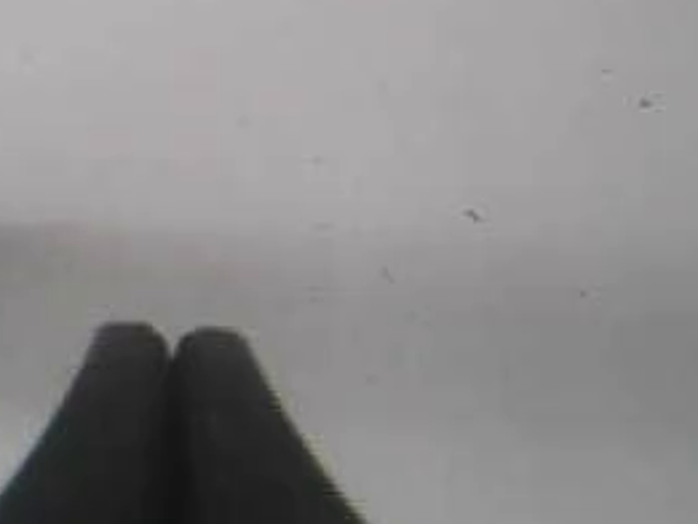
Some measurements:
point 669,6 depth (from camera): 18 inches.
Euclidean point 12,38–point 669,6: 9 inches.
camera-to-point 621,108 distance: 16 inches.
farther of point 354,455 and point 589,177: Point 589,177.
point 140,380 or point 12,38 farther away: Point 12,38.
point 672,284 depth estimate: 14 inches.
point 354,455 ↔ point 589,177 distance: 5 inches.
